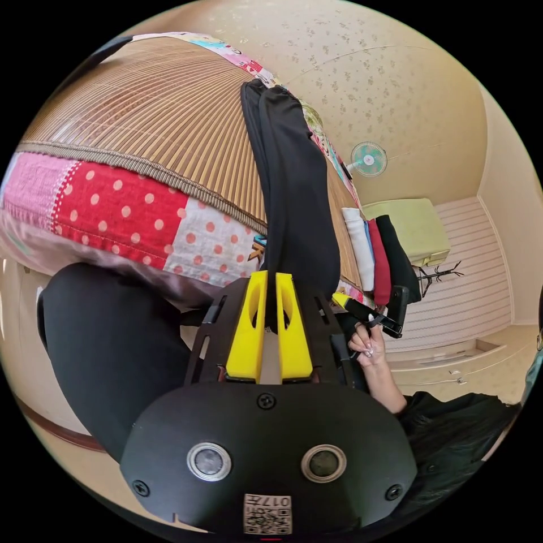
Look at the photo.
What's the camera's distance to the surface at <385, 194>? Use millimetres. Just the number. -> 2004
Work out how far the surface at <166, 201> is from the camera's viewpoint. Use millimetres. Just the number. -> 121
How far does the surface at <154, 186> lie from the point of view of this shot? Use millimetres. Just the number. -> 109
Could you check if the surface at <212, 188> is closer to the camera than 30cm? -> yes
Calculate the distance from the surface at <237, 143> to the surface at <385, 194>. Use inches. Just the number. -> 110
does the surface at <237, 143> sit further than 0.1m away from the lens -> yes
